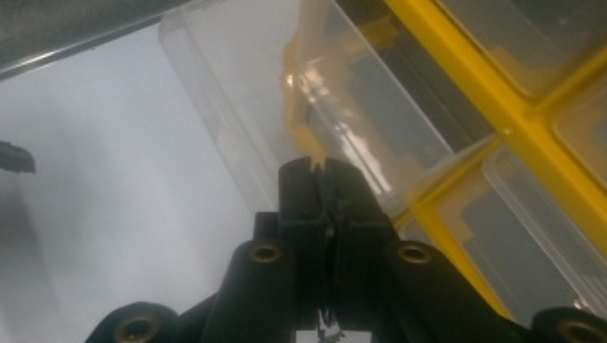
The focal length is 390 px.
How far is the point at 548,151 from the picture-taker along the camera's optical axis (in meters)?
0.139

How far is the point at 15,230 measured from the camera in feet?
1.030

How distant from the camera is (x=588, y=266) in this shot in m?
0.141

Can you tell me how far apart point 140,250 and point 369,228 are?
0.289m

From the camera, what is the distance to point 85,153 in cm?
34.6

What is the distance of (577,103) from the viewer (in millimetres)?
128

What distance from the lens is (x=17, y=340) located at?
28.3 centimetres

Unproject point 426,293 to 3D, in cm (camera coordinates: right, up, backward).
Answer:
(1.9, -1.9, -6.1)

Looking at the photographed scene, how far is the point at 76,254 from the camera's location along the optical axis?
1.023 feet

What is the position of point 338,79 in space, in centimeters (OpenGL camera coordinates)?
(2.0, 5.4, -23.2)

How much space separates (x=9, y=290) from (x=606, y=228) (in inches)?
14.92

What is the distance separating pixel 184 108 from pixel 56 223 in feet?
0.498

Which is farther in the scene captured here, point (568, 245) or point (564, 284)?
point (564, 284)

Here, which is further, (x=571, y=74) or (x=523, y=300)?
(x=523, y=300)

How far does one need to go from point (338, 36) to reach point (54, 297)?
0.291 metres

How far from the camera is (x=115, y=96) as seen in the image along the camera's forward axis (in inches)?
14.62

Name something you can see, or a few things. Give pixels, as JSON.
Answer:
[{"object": "clear plastic drawer", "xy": [293, 81]}]

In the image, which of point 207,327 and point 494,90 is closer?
point 207,327
